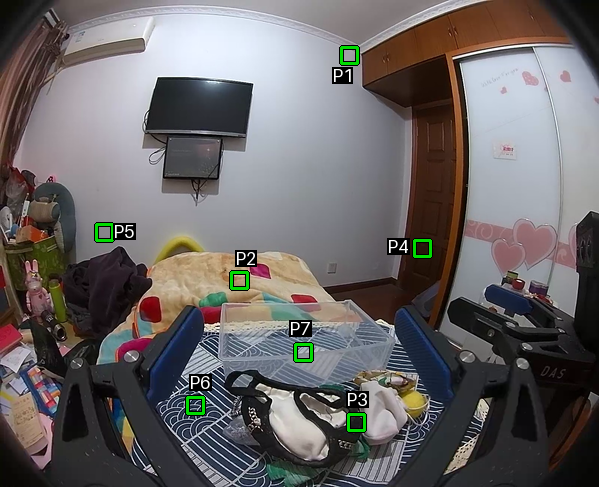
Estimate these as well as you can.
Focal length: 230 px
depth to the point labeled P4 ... 207 cm.
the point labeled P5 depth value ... 120 cm.
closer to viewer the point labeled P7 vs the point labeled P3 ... The point labeled P3.
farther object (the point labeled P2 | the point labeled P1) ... The point labeled P1.
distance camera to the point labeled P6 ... 22 cm.
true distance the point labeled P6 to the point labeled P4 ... 230 cm.
